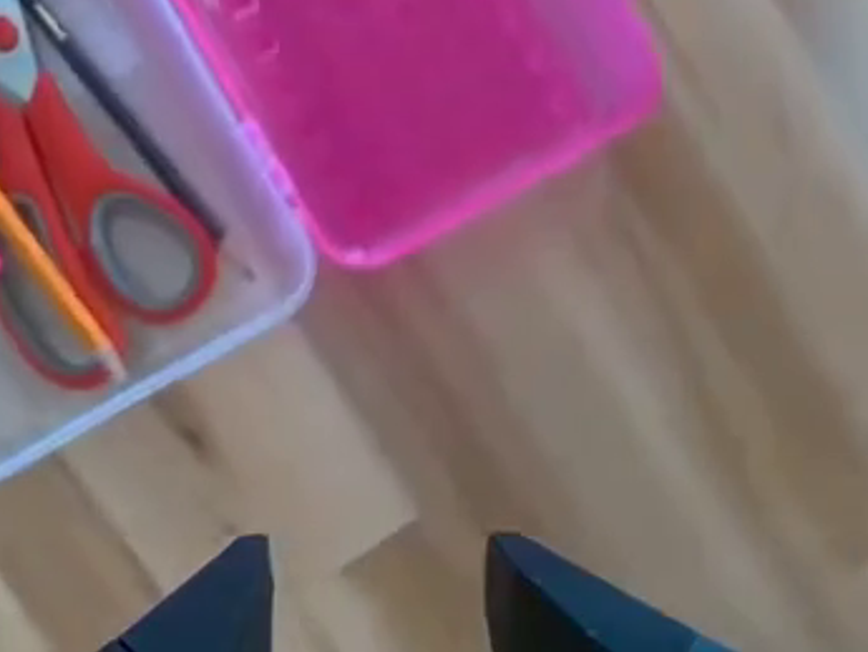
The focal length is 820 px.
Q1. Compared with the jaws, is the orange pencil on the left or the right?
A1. left

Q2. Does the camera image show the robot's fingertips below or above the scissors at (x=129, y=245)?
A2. below

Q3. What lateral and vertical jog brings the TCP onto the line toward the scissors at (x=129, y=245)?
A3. left 2.8 inches, up 0.7 inches

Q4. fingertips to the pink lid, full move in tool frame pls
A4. right 1.1 inches, up 2.7 inches, forward 8.6 inches

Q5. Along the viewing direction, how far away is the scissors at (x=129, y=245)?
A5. 10.6 inches

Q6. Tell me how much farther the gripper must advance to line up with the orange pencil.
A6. 6.7 inches

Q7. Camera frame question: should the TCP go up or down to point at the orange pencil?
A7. up

